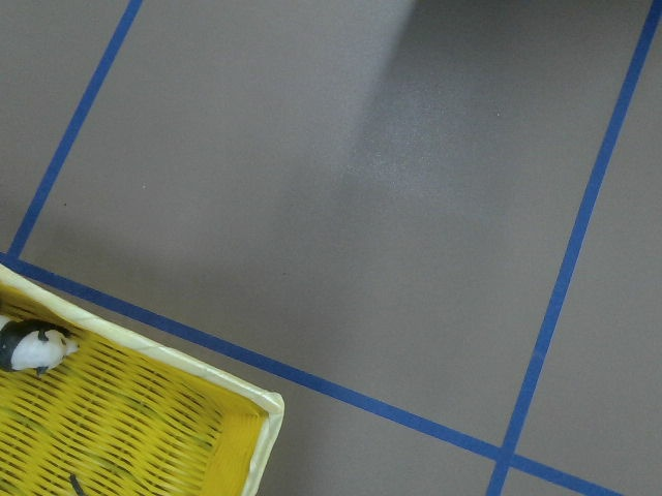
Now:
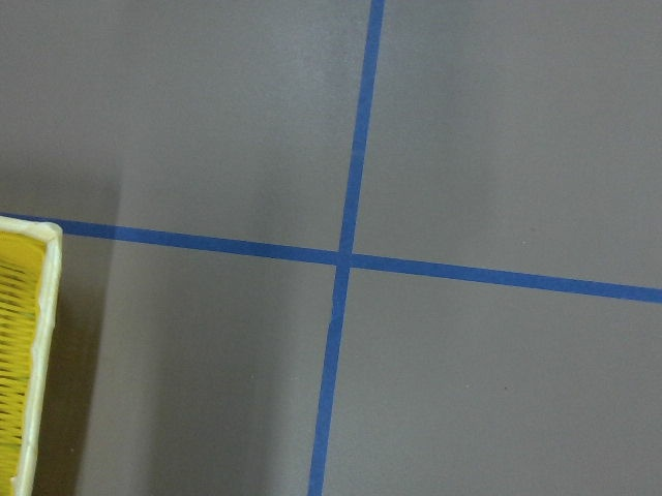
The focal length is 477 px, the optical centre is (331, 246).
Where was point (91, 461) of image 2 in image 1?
out of view
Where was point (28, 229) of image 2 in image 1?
[256, 398]
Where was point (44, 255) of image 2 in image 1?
[262, 420]
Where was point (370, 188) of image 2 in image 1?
[545, 393]
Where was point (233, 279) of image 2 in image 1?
[394, 450]
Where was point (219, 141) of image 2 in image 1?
[411, 309]
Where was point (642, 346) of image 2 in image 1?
out of view
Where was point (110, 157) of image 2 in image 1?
[304, 298]
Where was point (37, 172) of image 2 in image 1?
[233, 295]
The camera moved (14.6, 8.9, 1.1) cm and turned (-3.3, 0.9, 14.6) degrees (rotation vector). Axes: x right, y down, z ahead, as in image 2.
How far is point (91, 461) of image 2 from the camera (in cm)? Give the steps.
Match in image 1: out of view, so can't triangulate
Estimated depth ≈ 33.4 cm
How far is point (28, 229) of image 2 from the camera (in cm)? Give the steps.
Match in image 1: (256, 398)
Lens distortion: small
Corrected for the turn = (256, 398) rotated by (3.3, -0.9, -14.6) degrees = (286, 383)
Disparity in x = 286 − 28 = 258 px
Pixels from centre = 286 − 331 = -45 px
Depth = (focal length × move right − pixels from centre × move ahead) / disparity = (477 × 14.6 − (-45) × 1.1) / 258 = (6964.2 − (-49.5)) / 258 = 7013.7 / 258 = 27.2 cm
